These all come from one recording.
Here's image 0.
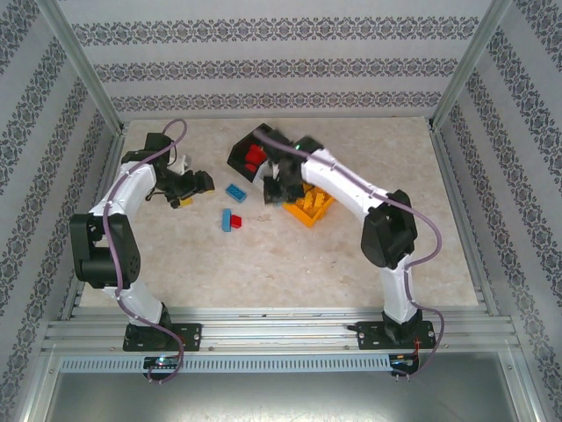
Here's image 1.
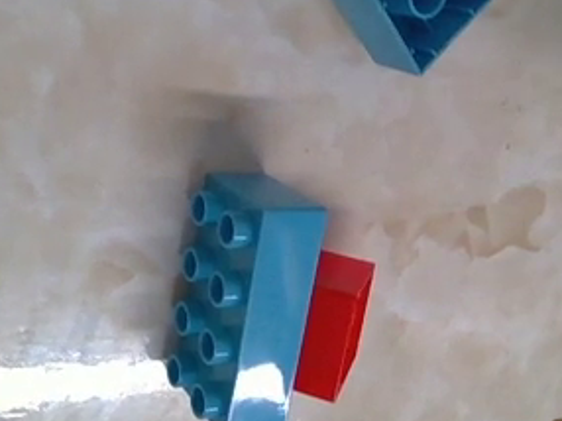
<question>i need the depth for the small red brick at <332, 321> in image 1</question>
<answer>The depth is 208mm.</answer>
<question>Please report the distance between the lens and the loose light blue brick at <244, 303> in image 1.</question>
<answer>Estimated at 194mm.</answer>
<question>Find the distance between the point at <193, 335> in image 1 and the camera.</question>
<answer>I'd estimate 213mm.</answer>
